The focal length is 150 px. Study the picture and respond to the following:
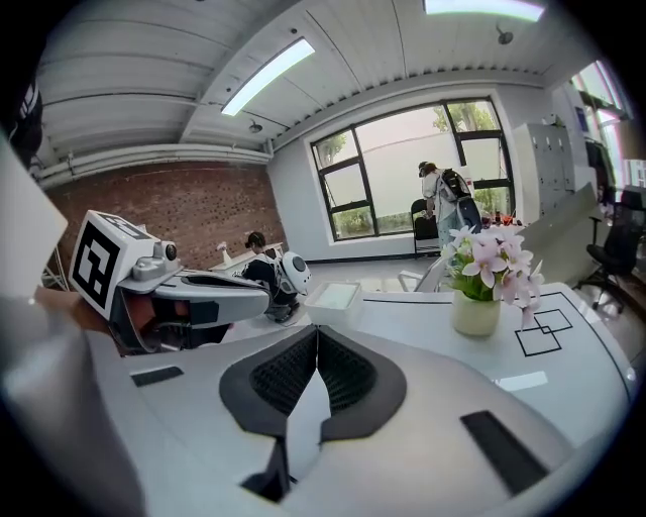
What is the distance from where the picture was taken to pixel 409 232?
99.08 inches

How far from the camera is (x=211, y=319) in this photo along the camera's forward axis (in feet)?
0.37

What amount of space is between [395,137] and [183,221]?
3671mm

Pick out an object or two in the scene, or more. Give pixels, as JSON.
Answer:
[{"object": "brick wall", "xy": [172, 216]}]

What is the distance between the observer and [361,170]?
8.441 ft

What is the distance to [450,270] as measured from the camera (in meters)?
0.27

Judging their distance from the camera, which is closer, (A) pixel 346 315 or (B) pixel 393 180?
(A) pixel 346 315

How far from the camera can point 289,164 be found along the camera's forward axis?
2.99 meters

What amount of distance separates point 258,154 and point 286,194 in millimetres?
1013

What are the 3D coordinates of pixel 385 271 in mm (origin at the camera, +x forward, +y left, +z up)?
(2306, -1050, -314)

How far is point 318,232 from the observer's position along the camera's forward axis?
3.21 metres

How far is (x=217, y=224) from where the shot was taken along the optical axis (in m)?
2.29

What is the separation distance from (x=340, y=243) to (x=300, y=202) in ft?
4.05

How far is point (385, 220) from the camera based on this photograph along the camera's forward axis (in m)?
2.70

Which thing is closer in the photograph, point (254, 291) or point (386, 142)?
point (254, 291)

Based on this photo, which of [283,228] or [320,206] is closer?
[320,206]

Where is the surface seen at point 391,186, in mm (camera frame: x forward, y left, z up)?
(2450, -1281, 1157)

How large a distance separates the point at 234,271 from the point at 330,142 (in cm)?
288.9
